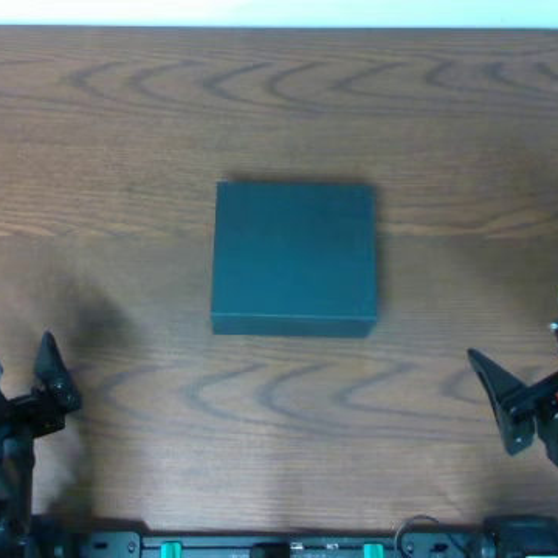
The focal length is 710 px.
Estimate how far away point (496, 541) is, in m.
0.695
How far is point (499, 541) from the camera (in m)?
0.687
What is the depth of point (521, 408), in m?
0.473
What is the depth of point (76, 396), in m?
0.714
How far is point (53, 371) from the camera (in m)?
0.681
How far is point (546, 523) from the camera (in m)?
0.702
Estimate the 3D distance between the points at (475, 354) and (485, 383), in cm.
2.3
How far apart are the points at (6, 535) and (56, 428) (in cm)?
13.9
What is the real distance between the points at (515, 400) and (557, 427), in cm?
3.0
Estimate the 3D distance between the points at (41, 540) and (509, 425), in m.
0.454
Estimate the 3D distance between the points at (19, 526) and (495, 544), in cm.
45.3
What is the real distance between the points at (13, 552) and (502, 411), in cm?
41.2
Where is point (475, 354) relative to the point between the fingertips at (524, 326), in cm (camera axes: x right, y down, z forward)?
-4.5, 2.0, -1.9
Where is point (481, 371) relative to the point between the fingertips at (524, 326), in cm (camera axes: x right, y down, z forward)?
-3.9, 3.3, -1.5
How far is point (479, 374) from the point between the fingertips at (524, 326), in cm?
5.6
